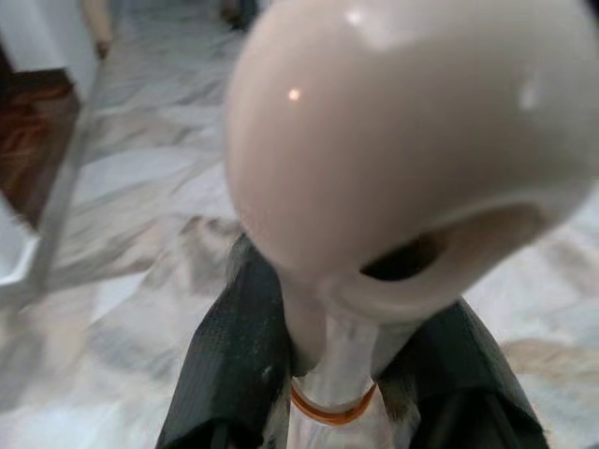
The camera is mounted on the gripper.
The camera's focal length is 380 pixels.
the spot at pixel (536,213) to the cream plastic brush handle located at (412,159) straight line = 2.4 centimetres
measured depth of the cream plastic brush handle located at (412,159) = 5.0 centimetres
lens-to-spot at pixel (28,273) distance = 98.3 centimetres
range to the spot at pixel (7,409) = 82.8 centimetres
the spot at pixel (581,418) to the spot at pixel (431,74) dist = 101.5 centimetres
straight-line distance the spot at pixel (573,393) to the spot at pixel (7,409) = 122.7 centimetres
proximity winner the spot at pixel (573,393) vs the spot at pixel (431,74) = the spot at pixel (431,74)
